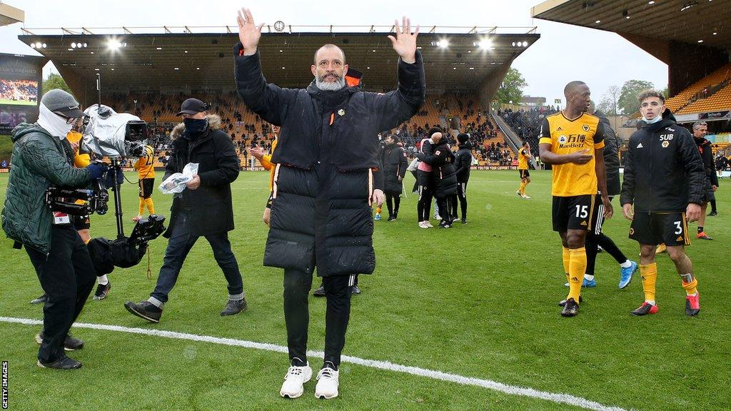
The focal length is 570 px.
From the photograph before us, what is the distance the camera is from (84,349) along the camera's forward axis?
13.7 feet

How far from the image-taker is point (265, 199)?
17578mm

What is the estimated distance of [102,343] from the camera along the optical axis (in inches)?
169

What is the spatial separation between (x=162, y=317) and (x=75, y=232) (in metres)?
1.38

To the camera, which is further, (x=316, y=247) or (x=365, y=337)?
(x=365, y=337)

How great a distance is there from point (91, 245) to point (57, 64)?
5022cm

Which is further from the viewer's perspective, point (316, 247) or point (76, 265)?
point (76, 265)

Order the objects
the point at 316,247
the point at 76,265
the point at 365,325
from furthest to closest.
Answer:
the point at 365,325 → the point at 76,265 → the point at 316,247

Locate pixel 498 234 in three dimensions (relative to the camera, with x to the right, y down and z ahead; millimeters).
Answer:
(2409, 523, 10258)

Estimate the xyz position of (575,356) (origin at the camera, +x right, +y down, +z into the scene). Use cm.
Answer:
(149, 107, 403)

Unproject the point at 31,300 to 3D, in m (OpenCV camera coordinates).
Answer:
(-3.33, 0.94, 5.65)

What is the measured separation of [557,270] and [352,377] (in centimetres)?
428

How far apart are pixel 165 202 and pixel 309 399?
14.6 meters

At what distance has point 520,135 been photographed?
54094 millimetres

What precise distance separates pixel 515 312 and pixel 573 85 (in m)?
2.11

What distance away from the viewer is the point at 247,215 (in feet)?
43.4

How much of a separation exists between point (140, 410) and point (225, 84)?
188 ft

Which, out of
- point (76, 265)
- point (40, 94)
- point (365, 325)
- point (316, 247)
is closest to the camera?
point (316, 247)

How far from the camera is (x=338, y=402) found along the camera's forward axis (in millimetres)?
3275

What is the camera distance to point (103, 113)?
3795mm

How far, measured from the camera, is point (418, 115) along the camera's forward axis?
57.5 metres

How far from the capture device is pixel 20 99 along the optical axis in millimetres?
39750
